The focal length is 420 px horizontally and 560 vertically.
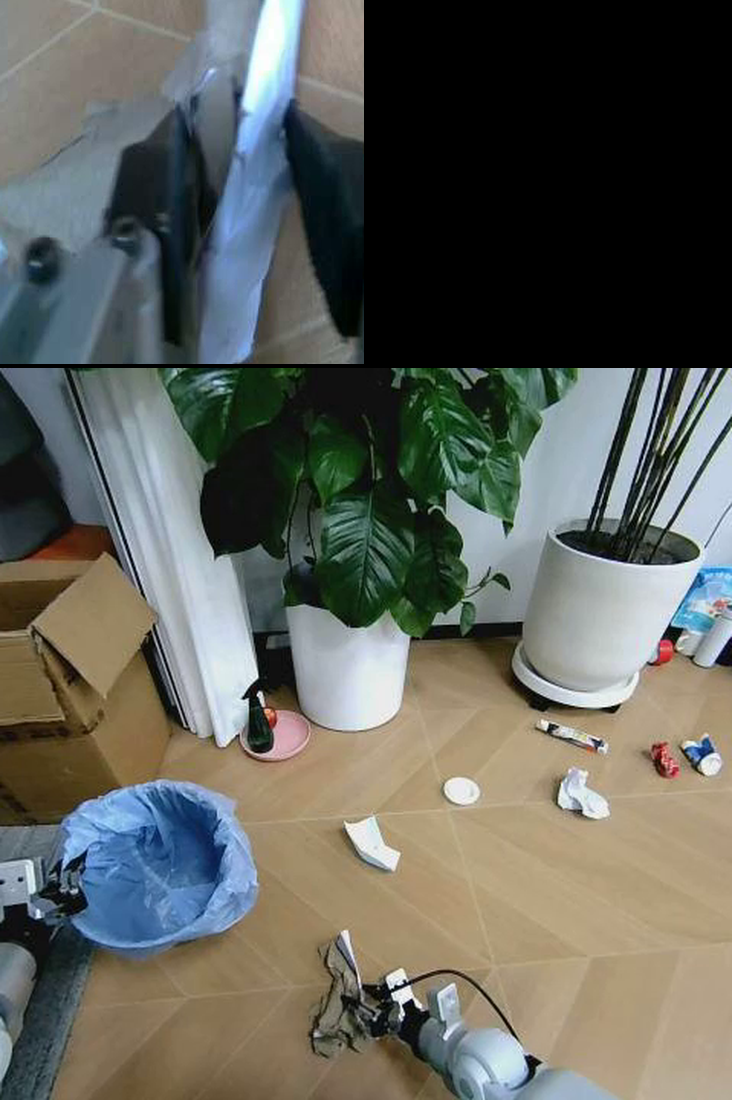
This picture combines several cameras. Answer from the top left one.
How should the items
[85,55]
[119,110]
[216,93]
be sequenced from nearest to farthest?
[216,93]
[119,110]
[85,55]

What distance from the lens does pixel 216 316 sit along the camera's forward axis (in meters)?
0.128

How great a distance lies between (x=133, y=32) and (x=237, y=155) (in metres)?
0.113

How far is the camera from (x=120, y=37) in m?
0.213

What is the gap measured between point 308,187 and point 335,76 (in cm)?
6.3

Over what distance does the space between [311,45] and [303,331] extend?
0.085 metres

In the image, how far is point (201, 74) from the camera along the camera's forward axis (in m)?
0.135

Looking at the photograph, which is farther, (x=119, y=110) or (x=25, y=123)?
(x=25, y=123)

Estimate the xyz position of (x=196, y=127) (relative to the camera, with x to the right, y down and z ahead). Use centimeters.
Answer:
(0.4, -1.3, 13.1)

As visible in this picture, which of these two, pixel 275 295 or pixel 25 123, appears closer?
pixel 275 295

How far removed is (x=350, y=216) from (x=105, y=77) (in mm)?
151

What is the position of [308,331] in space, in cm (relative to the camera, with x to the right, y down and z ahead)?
(4.3, 3.8, 14.5)

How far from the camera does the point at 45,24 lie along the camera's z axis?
0.795 feet

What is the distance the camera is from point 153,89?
0.641 feet

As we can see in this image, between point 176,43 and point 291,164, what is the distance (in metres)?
0.091

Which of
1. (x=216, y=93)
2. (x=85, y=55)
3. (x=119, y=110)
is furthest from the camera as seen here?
(x=85, y=55)

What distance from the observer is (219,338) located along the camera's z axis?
0.131 m

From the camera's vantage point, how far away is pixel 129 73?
205 mm

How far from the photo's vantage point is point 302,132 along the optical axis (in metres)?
0.116

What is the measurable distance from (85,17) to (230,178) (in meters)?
0.145

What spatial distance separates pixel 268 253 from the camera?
13.5cm

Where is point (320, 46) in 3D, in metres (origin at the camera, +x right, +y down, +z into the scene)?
(0.056, -0.041, 0.166)

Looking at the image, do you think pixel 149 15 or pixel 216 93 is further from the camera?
pixel 149 15
